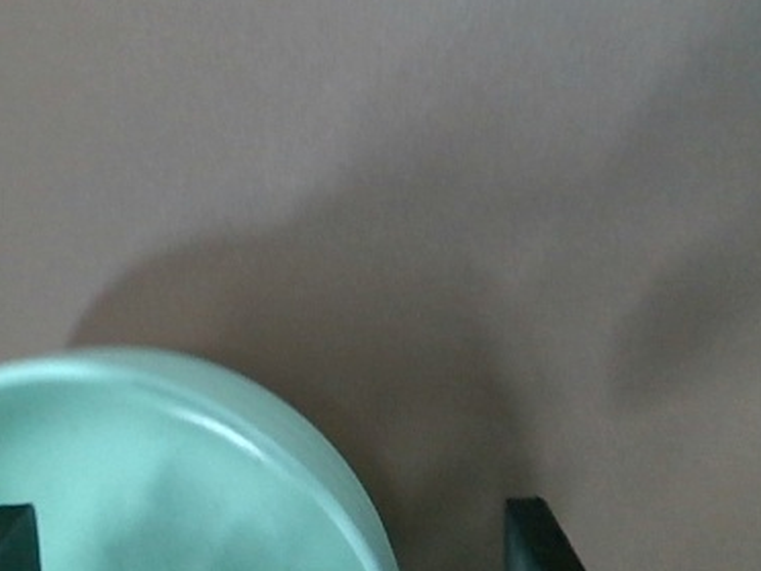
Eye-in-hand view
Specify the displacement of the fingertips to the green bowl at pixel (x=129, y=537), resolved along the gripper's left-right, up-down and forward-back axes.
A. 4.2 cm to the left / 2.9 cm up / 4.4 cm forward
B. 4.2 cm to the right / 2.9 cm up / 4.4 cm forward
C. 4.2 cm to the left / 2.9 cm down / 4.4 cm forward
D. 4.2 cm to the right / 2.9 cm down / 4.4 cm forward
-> C.
